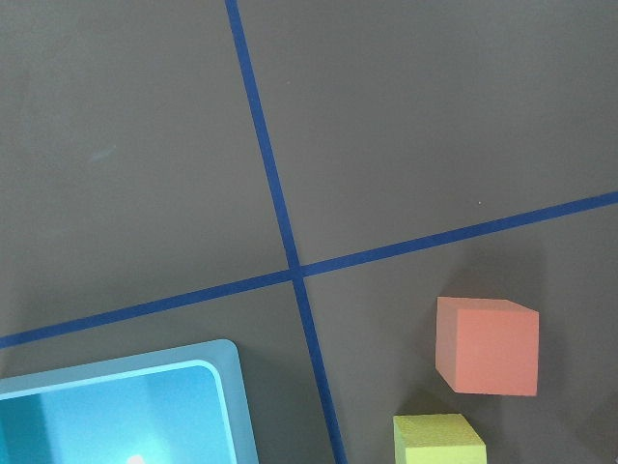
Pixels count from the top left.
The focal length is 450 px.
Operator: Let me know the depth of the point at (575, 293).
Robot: 387 mm
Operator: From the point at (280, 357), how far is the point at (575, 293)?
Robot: 262 mm
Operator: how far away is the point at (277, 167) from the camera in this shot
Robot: 392 mm
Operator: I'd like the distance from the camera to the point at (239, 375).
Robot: 381 mm
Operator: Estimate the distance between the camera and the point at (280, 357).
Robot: 394 mm
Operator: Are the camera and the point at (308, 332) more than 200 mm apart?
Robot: yes
